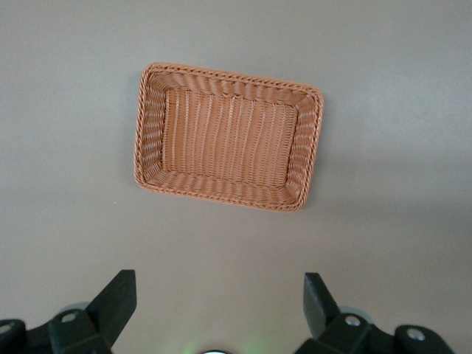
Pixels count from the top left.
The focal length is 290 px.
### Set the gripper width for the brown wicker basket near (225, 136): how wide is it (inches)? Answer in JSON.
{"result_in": 9.6}

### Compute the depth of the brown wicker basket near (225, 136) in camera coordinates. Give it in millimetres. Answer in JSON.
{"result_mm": 602}

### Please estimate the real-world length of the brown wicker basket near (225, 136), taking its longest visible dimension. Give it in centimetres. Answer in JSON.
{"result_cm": 34.4}

